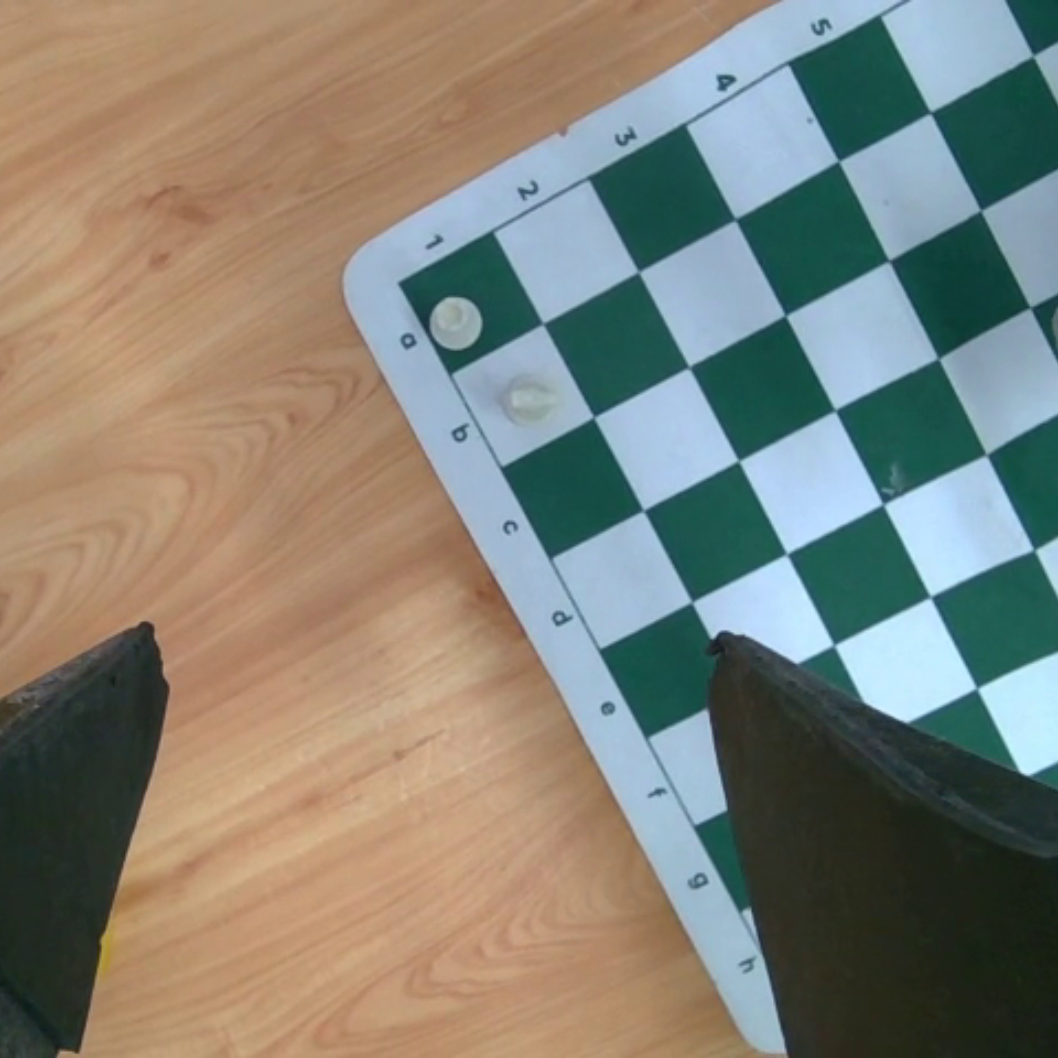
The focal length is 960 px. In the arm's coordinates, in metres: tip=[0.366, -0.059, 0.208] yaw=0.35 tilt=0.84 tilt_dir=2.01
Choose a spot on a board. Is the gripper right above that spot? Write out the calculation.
Board: pixel (768, 265)
Spot straight below the gripper: (491, 557)
Offset right in the picture ≈ 0.094 m
Offset up in the picture ≈ 0.103 m
Picture right, in the arm's axes = (cos(yaw), sin(yaw)) = (cos(0.35), sin(0.35)) = (0.939, 0.343)
Picture up, in the arm's axes = (-sin(yaw), cos(yaw)) = (-0.343, 0.939)
Move = offset right × picture right + offset up × picture up = 0.094 × (0.939, 0.343) + 0.103 × (-0.343, 0.939) = (0.053, 0.129) m
Goal = tip + move = (0.366, -0.059) + (0.053, 0.129) = (0.419, 0.070) m
Length of the move = √(0.053² + 0.129²) = 0.139 m
Lined up (within 0.02 m)? 0.139 ≥ 0.02, so no
